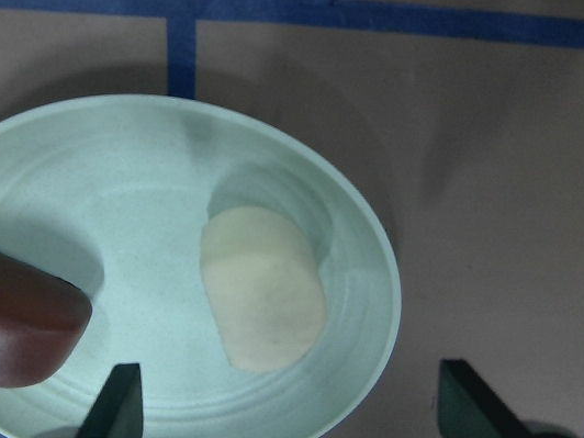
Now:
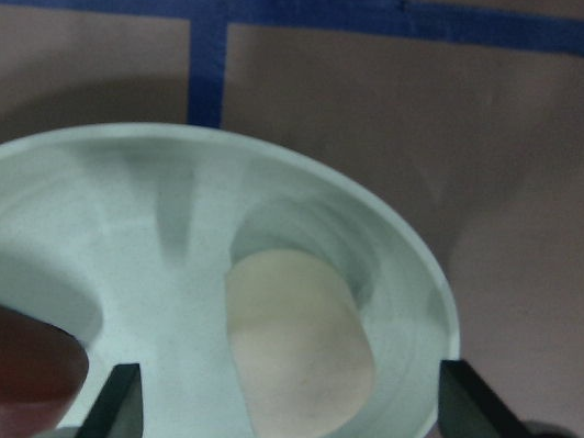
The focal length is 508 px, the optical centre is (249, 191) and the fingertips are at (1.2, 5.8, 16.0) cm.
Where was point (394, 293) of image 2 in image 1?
[347, 247]
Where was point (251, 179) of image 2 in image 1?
[222, 146]
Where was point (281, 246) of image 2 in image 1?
[249, 204]
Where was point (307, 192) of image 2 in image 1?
[269, 157]
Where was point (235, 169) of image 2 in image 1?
[208, 137]
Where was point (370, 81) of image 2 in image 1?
[313, 63]
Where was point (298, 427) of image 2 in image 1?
[264, 353]
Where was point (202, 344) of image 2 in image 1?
[188, 295]
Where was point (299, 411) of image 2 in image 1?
[263, 336]
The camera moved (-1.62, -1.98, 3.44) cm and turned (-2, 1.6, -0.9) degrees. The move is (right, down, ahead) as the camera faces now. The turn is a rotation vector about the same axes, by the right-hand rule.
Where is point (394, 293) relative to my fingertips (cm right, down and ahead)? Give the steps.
Match in image 1: (347, 247)
Lens distortion: small
With the camera's turn undone = (347, 247) rotated by (2, -1.6, 0.9) degrees = (331, 230)
Parallax in x = 331 − 394 = -63 px
Pixels from centre = 331 − 249 = 82 px
Depth = (focal length × move right − pixels from centre × move ahead) / parallax = (508 × (-1.62) − 82 × 3.44) / (-63) = (-822.96 − 282.08) / (-63) = -1105.04 / (-63) = 17.5 cm
Right of the camera = (x − centre x) × depth / focal length = (394 − 249) × 17.5 / 508 = 5.0 cm
Down from the camera = (y − centre y) × depth / focal length = (293 − 191) × 17.5 / 508 = 3.5 cm
From the fingertips = (right, down, depth) − fingertips = (5.0, 3.5, 17.5) − (1.2, 5.8, 16.0) = (3.8, -2.3, 1.5) cm
Between the fingers? no
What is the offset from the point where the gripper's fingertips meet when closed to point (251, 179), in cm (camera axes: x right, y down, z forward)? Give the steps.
Match in image 1: (222, 146)
Lens distortion: small
With the camera's turn undone = (222, 146) rotated by (2, -1.6, 0.9) degrees = (208, 127)
Parallax in y = 127 − 179 = -52 px
Pixels from centre = 127 − 191 = -64 px
Depth = (focal length × move down − pixels from centre × move ahead) / parallax = (508 × (-1.98) − (-64) × 3.44) / (-52) = (-1005.84 − (-220.16)) / (-52) = -785.68 / (-52) = 15.1 cm
Right of the camera = (x − centre x) × depth / focal length = (251 − 249) × 15.1 / 508 = 0.1 cm
Down from the camera = (y − centre y) × depth / focal length = (179 − 191) × 15.1 / 508 = -0.4 cm
From the fingertips = (right, down, depth) − fingertips = (0.1, -0.4, 15.1) − (1.2, 5.8, 16.0) = (-1.1, -6.2, -0.9) cm
Between the fingers? no
